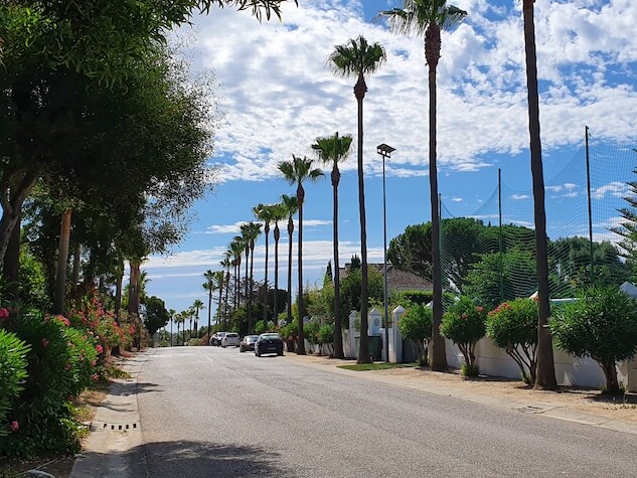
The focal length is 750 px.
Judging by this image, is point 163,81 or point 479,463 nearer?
point 479,463

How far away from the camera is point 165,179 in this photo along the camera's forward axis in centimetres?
1550

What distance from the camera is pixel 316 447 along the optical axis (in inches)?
426

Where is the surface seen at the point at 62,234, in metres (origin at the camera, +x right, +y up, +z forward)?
(-7.66, 0.12, 23.06)

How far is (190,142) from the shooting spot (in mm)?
15251

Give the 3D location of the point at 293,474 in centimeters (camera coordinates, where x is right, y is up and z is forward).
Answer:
(-29, -276, 892)

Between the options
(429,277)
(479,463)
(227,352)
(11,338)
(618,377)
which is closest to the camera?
(11,338)

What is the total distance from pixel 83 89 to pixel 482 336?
16012 mm

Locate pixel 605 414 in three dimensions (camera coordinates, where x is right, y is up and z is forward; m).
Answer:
(5.56, -3.40, 14.43)

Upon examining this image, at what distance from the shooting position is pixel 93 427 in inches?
542

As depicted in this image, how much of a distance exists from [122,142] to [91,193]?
2.01 m

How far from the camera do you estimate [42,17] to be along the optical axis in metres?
7.45

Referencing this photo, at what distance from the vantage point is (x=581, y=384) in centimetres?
1946

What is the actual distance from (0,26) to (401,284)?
67.6 meters

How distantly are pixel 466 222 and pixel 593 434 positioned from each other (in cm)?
2855

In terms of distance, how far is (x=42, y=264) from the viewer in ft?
90.9

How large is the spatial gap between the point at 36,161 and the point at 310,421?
682 centimetres

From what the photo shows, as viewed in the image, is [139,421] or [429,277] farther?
[429,277]

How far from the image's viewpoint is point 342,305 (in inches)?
2415

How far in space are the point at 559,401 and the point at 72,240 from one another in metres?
17.0

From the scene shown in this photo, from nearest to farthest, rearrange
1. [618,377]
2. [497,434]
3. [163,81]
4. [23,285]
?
[497,434] < [163,81] < [618,377] < [23,285]

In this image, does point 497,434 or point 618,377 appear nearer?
point 497,434

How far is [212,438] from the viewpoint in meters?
12.2
